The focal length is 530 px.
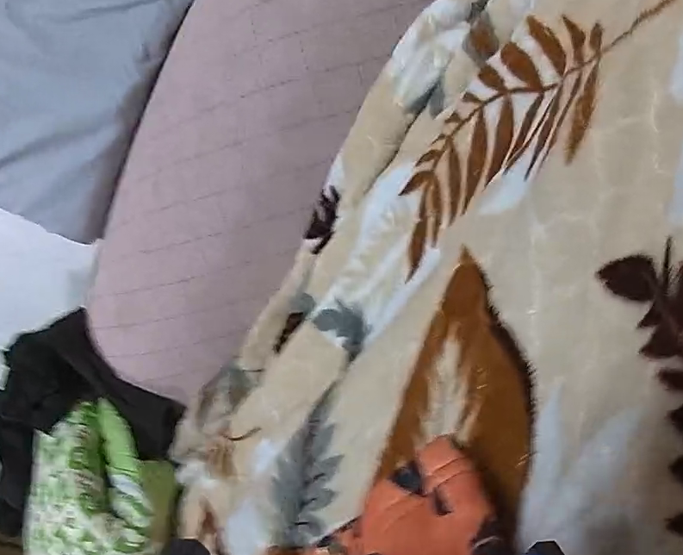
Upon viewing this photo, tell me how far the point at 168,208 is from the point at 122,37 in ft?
0.631

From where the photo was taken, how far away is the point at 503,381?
0.206 metres

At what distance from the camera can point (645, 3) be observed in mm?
186

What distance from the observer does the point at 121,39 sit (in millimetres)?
460

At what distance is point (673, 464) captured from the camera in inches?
5.00

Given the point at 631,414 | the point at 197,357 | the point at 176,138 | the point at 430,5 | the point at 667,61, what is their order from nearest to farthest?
the point at 631,414
the point at 667,61
the point at 430,5
the point at 176,138
the point at 197,357

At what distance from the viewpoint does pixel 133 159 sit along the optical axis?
50.7 cm

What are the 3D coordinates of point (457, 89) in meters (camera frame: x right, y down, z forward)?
(0.070, -0.121, 0.314)

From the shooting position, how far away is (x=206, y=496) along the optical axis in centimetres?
50.6

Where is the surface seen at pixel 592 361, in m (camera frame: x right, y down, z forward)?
(0.088, 0.026, 0.169)

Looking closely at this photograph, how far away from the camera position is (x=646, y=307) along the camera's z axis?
153mm

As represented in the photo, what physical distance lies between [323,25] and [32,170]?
1.277 ft

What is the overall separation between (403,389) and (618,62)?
18.9 centimetres

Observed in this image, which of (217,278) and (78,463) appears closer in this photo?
(217,278)

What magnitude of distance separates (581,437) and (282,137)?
313 mm

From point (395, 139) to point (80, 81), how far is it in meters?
0.352

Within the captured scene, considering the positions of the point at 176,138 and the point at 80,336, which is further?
the point at 80,336

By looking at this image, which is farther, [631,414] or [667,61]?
[667,61]

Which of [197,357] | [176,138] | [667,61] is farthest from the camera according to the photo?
[197,357]

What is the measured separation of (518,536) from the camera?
17.1 cm

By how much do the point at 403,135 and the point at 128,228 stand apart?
11.76 inches

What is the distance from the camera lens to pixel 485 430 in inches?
8.15

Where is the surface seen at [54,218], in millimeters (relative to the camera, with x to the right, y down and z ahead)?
(-344, -88, 576)
